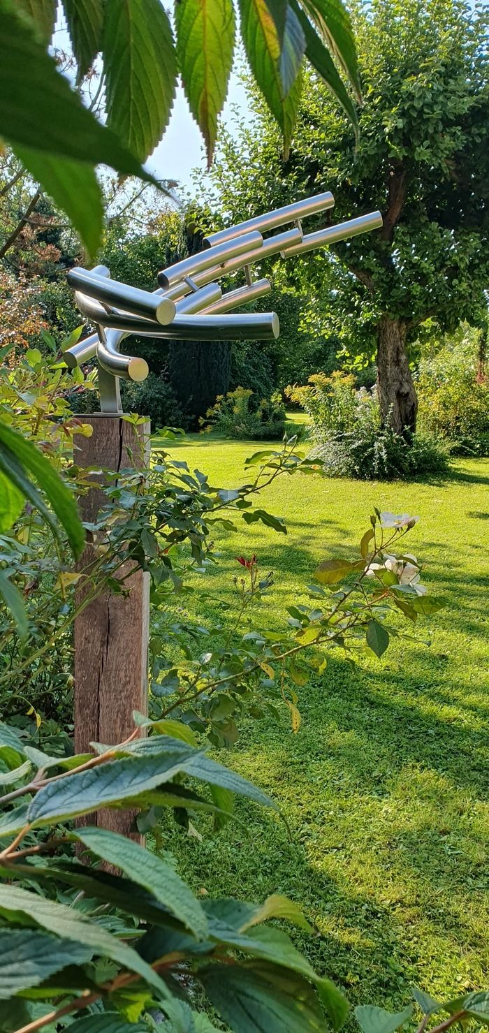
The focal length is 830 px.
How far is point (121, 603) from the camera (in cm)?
184.6
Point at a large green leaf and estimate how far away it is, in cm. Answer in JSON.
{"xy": [103, 786], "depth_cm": 72.5}
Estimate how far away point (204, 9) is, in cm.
71.9
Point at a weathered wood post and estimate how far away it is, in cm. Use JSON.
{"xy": [109, 621], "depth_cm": 183.8}
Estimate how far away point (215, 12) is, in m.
0.719
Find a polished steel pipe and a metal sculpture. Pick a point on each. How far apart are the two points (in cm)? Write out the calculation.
Polished steel pipe: at (273, 218), depth: about 188.8 cm
Metal sculpture: at (195, 293), depth: about 156.2 cm
Offset in the image plane: about 30.1 cm
Depth offset = 188.8 - 156.2 = 32.6 cm
Total distance = sqrt(offset in the image plane^2 + depth offset^2) = sqrt(30.1^2 + 32.6^2) = 44.4 cm
